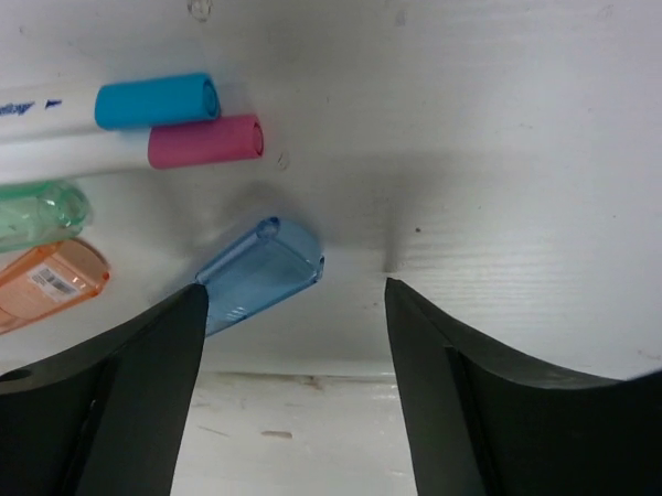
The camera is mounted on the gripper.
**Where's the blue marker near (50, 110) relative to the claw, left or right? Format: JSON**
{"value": "left"}

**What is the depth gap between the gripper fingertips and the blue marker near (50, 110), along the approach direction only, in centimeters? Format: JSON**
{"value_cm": 2.1}

